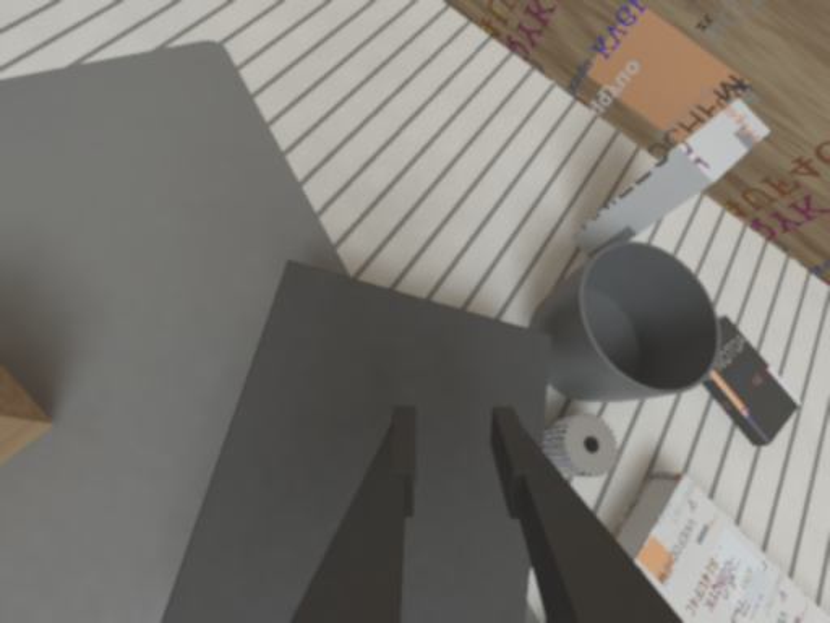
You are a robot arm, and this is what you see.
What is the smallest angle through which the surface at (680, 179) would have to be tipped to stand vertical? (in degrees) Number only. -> 0
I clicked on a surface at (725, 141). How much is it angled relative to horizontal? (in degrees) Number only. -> 0
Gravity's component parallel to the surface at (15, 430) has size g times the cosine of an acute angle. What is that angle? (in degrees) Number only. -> 0
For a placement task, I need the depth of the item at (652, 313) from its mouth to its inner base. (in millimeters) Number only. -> 44
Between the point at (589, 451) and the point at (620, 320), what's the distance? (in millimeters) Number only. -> 73
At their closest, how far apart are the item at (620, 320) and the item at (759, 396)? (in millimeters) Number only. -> 28
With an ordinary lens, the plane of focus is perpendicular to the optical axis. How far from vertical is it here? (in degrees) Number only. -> 67
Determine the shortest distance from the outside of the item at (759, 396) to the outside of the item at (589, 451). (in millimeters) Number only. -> 75
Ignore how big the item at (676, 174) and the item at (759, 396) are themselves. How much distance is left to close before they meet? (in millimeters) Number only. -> 65
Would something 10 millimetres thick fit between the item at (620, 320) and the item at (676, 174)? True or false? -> True.
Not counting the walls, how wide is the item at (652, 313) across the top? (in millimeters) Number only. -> 63
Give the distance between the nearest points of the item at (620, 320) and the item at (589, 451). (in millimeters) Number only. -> 7
